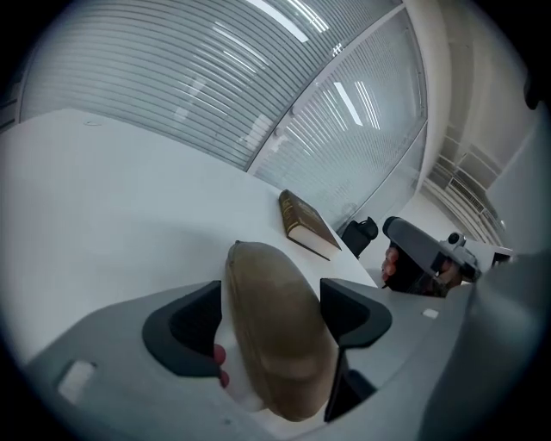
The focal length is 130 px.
Q: Find the depth of the surface at (380, 236). Use cm. Answer in a sentence.
A: The distance between the lens and the surface at (380, 236) is 254.2cm.
Q: Estimate how far from the lens the surface at (173, 212) is. Use cm. Answer in a sentence.
A: Looking through the camera, the surface at (173, 212) is about 15.2cm away.
Q: What is the distance between the camera and the surface at (207, 122)? Use cm. Answer in a sentence.
A: In this image, the depth of the surface at (207, 122) is roughly 33.2cm.
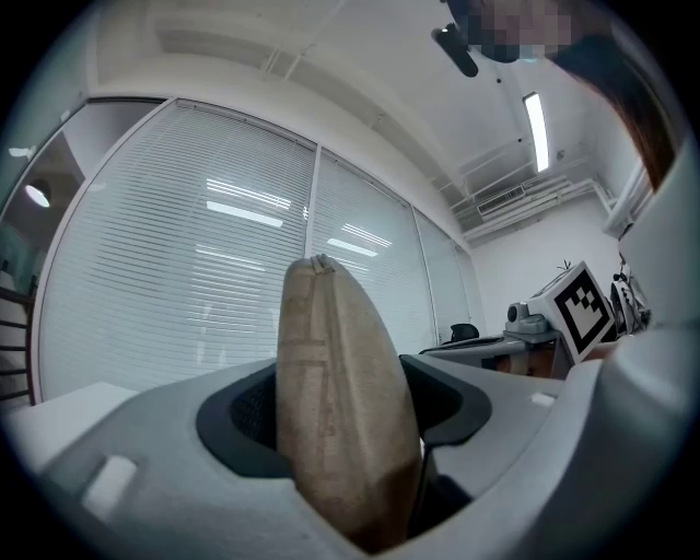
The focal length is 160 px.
Q: Find the depth of the surface at (373, 142). Use cm. Answer in a sentence.
A: The distance between the lens and the surface at (373, 142) is 164.8cm.
Q: Estimate how far from the lens the surface at (500, 319) is. Use cm. Answer in a sentence.
A: Looking through the camera, the surface at (500, 319) is about 239.2cm away.
Q: What is the distance between the camera and the surface at (498, 232)? Use cm. Answer in a sentence.
A: In this image, the depth of the surface at (498, 232) is roughly 285.7cm.
